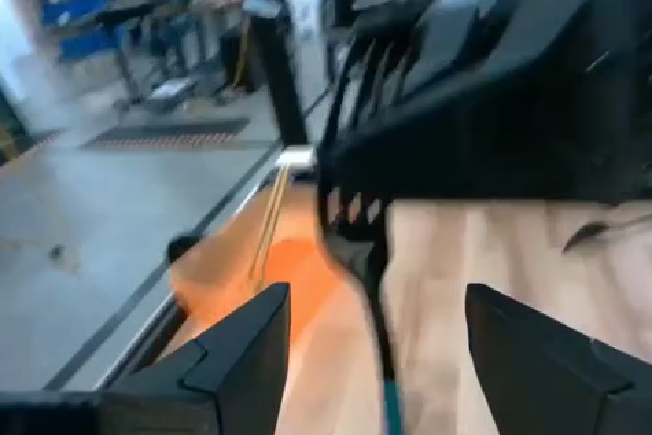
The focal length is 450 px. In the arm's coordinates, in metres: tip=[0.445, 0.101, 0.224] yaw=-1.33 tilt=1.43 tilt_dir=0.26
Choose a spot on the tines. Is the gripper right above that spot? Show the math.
Tines: pixel (356, 209)
Going straight down, the gripper lands: below the picture
Error right in the picture ≈ -0.002 m
Error up in the picture ≈ 0.015 m
Picture right, in the arm's axes = (cos(yaw), sin(yaw)) = (cos(-1.33), sin(-1.33)) = (0.238, -0.971)
Picture up, in the arm's axes = (-sin(yaw), cos(yaw)) = (0.971, 0.238)
Move = error right × picture right + error up × picture up = -0.002 × (0.238, -0.971) + 0.015 × (0.971, 0.238) = (0.014, 0.006) m
Target = tip + move = (0.445, 0.101) + (0.014, 0.006) = (0.459, 0.107) m
Length of the move = √(0.014² + 0.006²) = 0.015 m
Lined up (within 0.02 m)? 0.015 < 0.02, so yes
